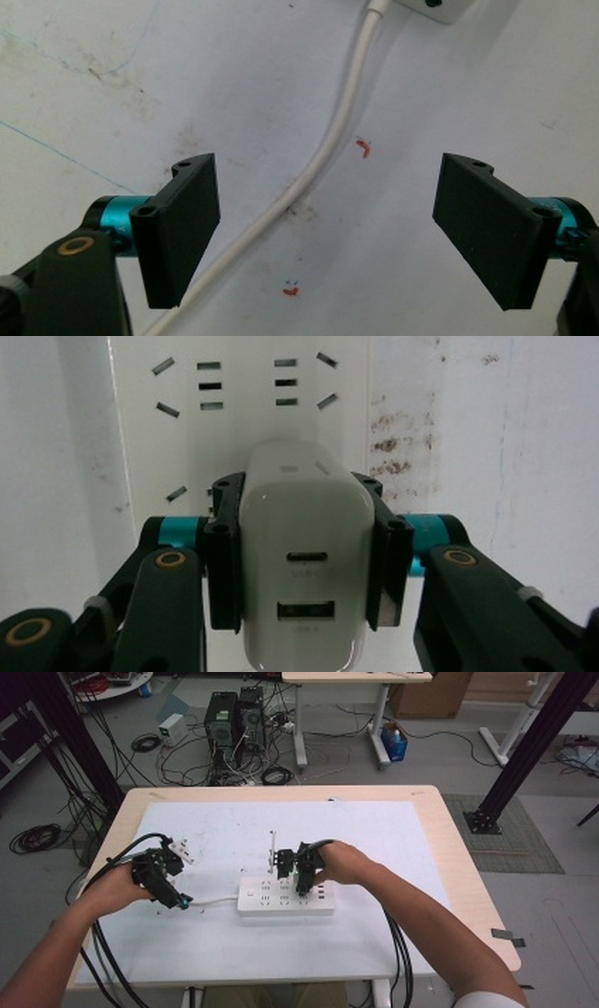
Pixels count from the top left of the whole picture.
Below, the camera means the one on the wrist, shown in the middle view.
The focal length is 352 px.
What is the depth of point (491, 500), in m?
0.17
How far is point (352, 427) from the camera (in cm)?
12.5
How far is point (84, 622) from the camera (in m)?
0.06
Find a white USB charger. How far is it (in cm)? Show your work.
Pixel: (305, 570)
Edges: (243, 558), (370, 558)
Size in the image = 370 - 243 = 127 px
Physical size ≈ 2.8 cm
Depth = focal length * physical size / size in the image = 352 * 2.8 / 127 = 7.8 cm
